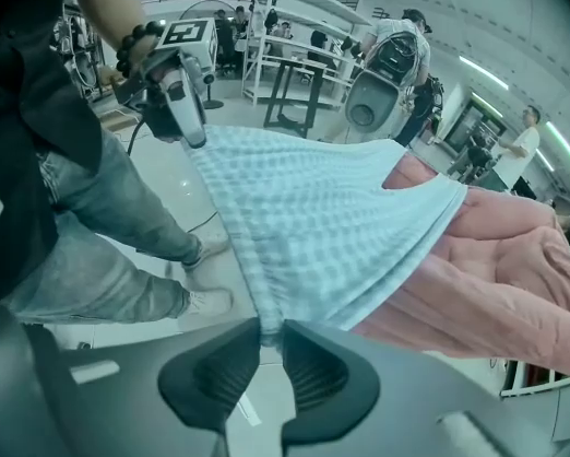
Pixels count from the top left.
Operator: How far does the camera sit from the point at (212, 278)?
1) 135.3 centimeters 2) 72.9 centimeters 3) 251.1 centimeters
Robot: 2)
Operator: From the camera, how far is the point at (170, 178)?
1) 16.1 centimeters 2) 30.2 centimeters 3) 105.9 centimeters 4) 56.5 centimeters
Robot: 3)
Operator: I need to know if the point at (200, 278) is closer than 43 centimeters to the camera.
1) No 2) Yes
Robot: 1)
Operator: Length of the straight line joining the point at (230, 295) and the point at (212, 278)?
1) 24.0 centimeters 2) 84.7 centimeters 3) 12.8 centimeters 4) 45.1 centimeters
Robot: 3)
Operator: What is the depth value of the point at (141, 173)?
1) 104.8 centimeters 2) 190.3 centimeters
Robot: 1)
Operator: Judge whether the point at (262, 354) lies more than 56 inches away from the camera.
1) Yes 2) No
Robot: 2)
